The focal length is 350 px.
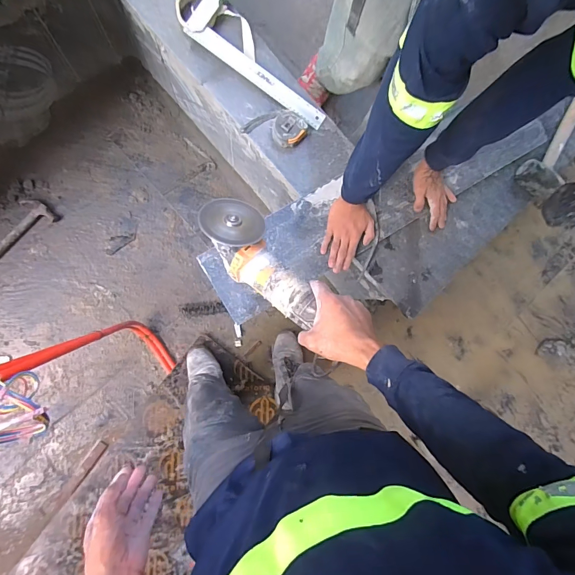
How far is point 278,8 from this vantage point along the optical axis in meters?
1.246

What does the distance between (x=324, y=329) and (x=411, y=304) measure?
43.7cm

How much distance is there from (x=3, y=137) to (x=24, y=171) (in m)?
0.166

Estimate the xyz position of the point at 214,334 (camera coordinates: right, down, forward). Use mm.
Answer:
(-282, 181, 1368)

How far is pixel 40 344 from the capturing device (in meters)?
1.324

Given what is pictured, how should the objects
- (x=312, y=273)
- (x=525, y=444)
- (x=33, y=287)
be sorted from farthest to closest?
(x=33, y=287) → (x=312, y=273) → (x=525, y=444)

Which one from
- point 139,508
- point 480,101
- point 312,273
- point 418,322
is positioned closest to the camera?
point 139,508

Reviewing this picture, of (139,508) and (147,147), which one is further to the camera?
(147,147)

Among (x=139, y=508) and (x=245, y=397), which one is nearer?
(x=139, y=508)

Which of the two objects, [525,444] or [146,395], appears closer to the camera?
[525,444]

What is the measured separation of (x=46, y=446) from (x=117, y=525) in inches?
43.68

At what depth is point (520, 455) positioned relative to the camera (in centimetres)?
34.9

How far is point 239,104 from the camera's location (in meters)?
0.820

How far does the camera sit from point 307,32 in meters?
1.317

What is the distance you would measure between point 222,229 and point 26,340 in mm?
1193

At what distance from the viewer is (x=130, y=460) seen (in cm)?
128.0

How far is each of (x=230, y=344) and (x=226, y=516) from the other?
3.097 feet

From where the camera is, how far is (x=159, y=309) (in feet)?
4.509

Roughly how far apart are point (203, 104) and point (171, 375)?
0.941m

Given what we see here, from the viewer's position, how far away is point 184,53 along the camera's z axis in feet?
2.698

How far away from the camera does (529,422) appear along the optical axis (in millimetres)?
1593

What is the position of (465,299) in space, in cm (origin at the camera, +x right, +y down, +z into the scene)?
(79.3, 5.5, 157.5)

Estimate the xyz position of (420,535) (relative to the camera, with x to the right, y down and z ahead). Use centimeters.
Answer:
(8.7, 16.2, 23.0)
